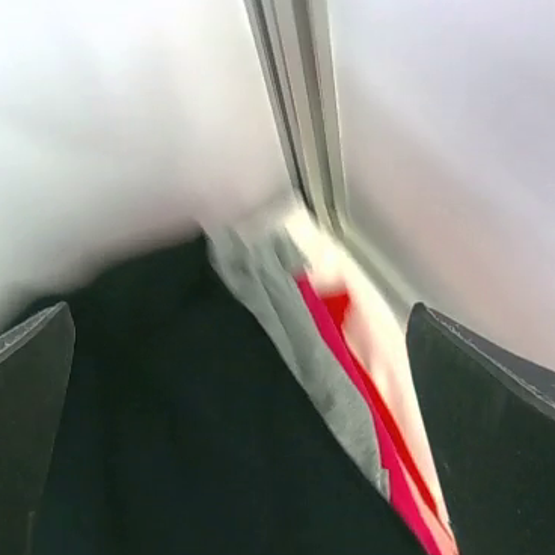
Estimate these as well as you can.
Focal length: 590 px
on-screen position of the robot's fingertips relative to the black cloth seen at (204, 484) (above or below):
above
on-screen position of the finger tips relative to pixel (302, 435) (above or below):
above
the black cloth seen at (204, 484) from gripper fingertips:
178 mm
